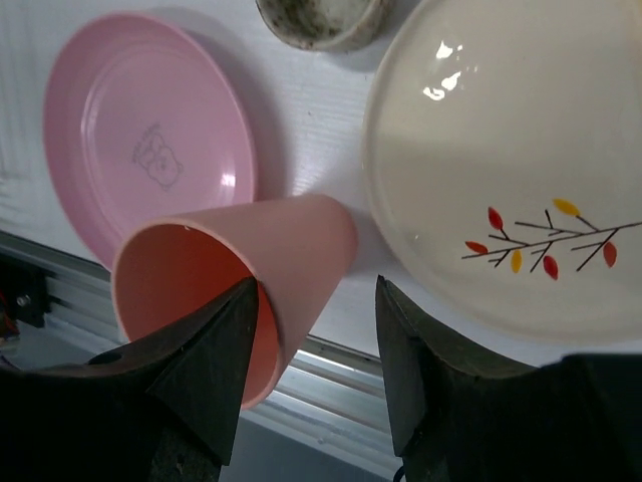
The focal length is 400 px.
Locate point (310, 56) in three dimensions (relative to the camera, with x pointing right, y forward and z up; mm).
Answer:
(-11, 241, 112)

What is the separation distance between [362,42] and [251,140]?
0.10 m

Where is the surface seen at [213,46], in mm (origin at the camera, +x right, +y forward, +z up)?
(-78, 265, 130)

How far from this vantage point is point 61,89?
1.023 ft

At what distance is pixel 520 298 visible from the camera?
22.7 cm

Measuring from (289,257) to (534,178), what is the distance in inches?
5.43

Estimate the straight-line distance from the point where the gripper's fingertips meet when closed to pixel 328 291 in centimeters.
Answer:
5.7

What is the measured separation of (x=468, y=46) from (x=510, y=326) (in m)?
0.16

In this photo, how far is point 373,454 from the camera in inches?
12.07

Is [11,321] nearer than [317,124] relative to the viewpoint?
No

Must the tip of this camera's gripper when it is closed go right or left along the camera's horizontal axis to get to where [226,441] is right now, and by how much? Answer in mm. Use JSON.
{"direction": "left", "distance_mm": 22}

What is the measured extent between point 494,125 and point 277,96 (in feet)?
0.44

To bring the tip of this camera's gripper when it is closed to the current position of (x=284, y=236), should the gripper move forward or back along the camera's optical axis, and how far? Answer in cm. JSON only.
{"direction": "forward", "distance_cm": 2.5}

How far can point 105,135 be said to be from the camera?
0.32 meters

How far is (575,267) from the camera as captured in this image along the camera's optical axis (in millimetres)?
211

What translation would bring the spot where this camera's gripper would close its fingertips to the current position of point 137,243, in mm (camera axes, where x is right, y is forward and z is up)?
(-75, 16, 17)

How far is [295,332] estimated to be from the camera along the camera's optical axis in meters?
0.16

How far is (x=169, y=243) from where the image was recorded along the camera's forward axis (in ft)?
0.59

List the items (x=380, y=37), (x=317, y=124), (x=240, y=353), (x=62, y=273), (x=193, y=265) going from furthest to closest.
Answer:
(x=62, y=273) > (x=317, y=124) > (x=380, y=37) > (x=193, y=265) > (x=240, y=353)

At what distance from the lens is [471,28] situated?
200 millimetres

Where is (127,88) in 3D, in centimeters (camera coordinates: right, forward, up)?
(-15.2, 29.5, 11.3)

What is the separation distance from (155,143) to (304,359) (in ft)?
0.66

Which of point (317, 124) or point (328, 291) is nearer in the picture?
point (328, 291)

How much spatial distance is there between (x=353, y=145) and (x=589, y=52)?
0.13 m

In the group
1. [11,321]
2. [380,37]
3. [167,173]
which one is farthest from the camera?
[11,321]

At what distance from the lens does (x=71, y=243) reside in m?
0.38

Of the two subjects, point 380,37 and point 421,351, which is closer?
point 421,351
